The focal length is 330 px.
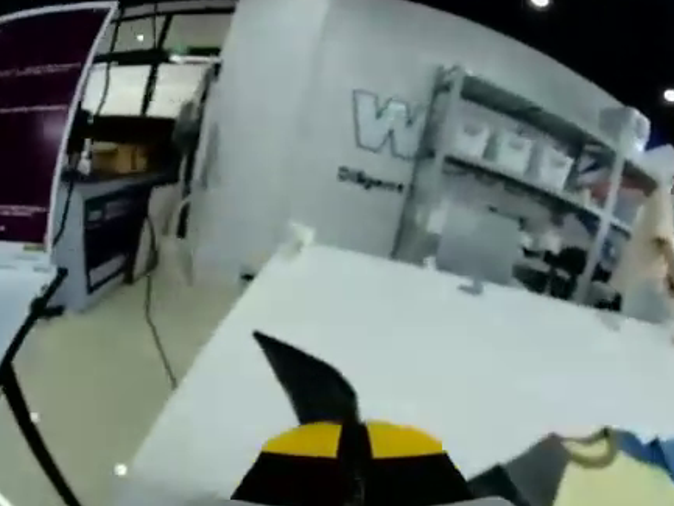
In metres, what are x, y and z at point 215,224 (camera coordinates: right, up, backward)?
(-0.921, 0.221, -2.397)

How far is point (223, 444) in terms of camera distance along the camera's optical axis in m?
0.251

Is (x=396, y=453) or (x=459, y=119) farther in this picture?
(x=459, y=119)

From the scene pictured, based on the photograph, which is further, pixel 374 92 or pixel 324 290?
pixel 374 92

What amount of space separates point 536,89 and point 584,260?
61.91 inches

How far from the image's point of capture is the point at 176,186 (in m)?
2.138

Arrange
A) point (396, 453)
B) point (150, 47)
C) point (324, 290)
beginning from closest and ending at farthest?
1. point (396, 453)
2. point (324, 290)
3. point (150, 47)

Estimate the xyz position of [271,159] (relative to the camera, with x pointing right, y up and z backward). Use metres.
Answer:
(-0.473, 0.677, -2.304)

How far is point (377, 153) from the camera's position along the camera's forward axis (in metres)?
2.552

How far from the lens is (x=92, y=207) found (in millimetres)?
1418

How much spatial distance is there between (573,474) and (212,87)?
99.82 inches

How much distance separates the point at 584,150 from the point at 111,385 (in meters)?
3.820

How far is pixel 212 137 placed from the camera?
2.147 metres

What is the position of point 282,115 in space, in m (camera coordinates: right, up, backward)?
(-0.395, 0.987, -2.224)

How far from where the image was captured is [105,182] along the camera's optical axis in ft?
4.757

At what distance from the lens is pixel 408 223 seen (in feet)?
8.172

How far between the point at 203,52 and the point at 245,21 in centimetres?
98.3

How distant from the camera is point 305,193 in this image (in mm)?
2616

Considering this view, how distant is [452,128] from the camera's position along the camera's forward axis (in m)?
1.927

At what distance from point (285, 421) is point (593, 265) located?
2740mm

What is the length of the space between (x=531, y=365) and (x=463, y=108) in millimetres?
2443

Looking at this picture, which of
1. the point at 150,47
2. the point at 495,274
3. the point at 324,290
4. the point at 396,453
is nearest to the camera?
the point at 396,453

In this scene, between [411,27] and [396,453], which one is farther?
[411,27]
